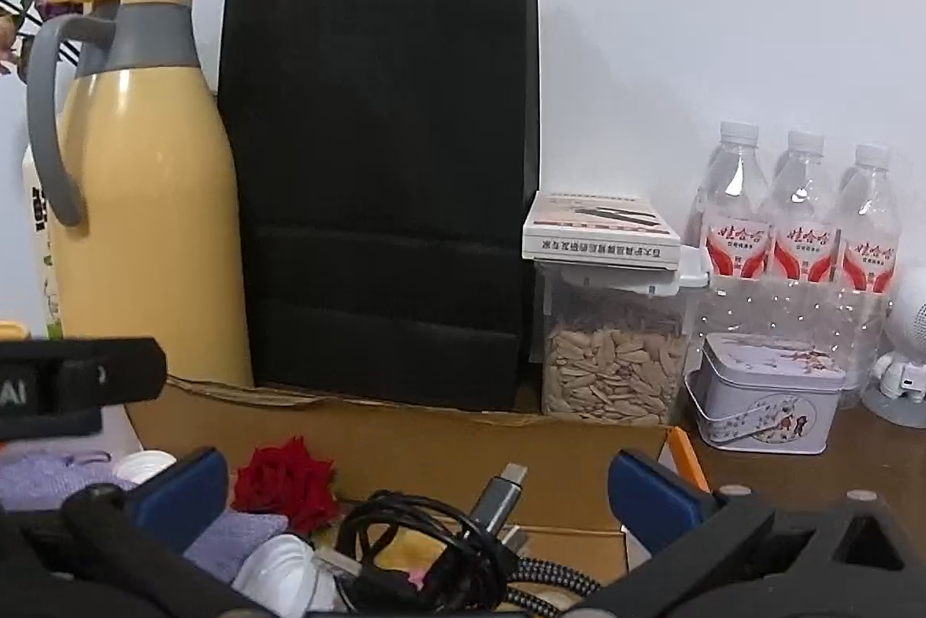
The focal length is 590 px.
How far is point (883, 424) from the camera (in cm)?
38.0
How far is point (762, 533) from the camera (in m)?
0.07
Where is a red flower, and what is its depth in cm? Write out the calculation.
Position in the image: (281, 480)
Edge pixels: (247, 465), (335, 499)
Size in pixels = sqrt((335 - 247)^2 + (499 - 465)^2) = 94 px
Actual size: about 4.9 cm
Depth = focal length * actual size / size in pixels = 590 * 4.9 / 94 = 30.8 cm
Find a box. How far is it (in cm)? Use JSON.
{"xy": [762, 394], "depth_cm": 35.1}
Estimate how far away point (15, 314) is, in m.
0.75
